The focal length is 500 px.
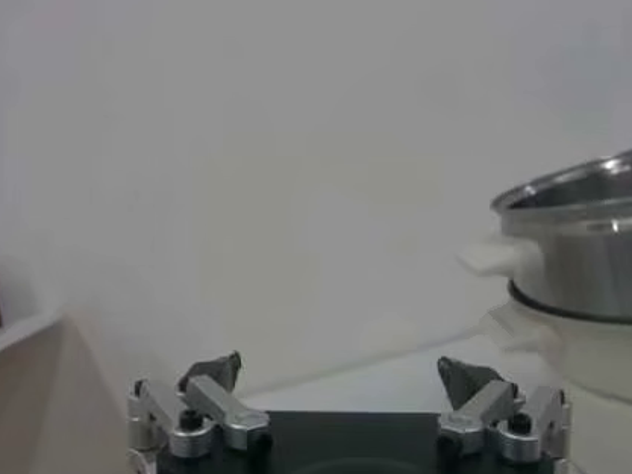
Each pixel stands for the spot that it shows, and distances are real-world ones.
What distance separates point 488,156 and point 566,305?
39.1 centimetres

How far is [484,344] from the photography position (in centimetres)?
64.5

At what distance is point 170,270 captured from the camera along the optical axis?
2.351 feet

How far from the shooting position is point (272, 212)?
698 mm

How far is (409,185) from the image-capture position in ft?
2.241

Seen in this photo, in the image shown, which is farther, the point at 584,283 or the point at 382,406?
the point at 382,406

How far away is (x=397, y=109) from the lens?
674 millimetres

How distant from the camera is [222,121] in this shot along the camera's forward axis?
689mm

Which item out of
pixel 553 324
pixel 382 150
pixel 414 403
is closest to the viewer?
pixel 553 324

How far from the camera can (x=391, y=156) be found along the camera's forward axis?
2.233 ft

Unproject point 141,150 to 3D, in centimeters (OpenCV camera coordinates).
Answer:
(-24.2, -12.0, 70.0)

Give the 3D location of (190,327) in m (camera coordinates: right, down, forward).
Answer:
(-0.182, 0.132, 0.724)

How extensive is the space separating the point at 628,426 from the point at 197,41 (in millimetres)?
641

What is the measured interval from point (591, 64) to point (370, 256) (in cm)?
38.7

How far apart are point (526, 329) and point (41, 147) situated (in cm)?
67.4

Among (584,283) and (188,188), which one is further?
(188,188)

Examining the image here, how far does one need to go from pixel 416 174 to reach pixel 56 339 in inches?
22.77

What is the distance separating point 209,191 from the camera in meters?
0.700

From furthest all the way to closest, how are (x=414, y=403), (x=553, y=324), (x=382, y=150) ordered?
(x=382, y=150) → (x=414, y=403) → (x=553, y=324)

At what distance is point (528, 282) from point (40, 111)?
0.673 metres

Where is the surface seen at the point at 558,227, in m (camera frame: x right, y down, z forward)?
(0.152, -0.006, 0.311)

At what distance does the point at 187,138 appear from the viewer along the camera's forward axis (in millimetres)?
694

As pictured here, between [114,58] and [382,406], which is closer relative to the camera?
[382,406]
